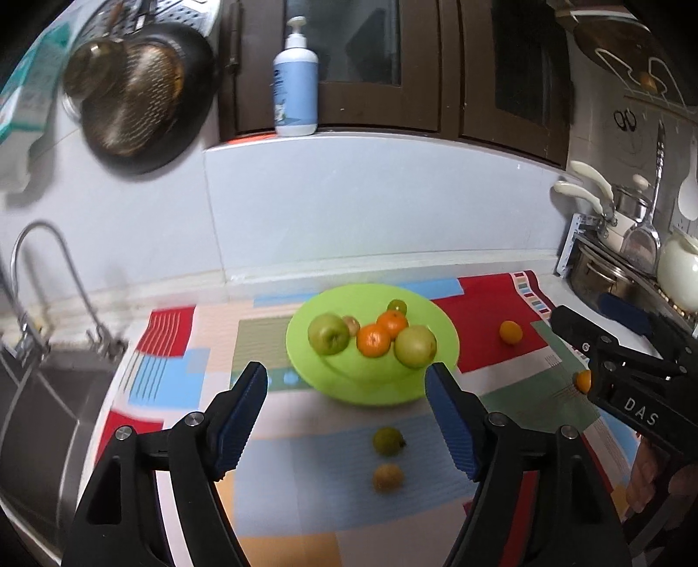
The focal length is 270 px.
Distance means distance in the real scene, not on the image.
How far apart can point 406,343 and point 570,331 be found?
0.614ft

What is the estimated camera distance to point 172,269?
36.5 centimetres

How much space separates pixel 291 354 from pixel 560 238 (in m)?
0.645

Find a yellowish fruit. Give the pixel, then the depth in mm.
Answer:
(387, 478), 180 mm

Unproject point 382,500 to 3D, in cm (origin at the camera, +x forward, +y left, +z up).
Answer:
(18.0, -3.1, -17.6)

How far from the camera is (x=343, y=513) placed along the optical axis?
0.560 ft

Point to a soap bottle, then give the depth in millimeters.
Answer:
(295, 83), 261 millimeters

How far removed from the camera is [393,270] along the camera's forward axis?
1.404ft

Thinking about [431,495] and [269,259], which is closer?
[431,495]

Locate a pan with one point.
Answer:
(144, 96)

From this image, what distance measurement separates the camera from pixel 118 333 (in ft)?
1.122

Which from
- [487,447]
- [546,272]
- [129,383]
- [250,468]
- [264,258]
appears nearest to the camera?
[487,447]

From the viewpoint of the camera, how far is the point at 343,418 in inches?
9.99

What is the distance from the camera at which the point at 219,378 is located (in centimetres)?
28.9

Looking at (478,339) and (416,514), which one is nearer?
(416,514)

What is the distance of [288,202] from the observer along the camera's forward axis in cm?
35.0

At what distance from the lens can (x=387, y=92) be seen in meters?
0.335

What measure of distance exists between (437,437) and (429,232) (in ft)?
1.030

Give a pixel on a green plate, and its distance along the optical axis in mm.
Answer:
[344, 384], 275 mm

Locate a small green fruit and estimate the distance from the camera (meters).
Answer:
[388,442], 0.210 meters

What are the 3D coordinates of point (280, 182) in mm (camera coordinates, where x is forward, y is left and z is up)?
(332, 88, 153)

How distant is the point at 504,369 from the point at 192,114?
0.511 m
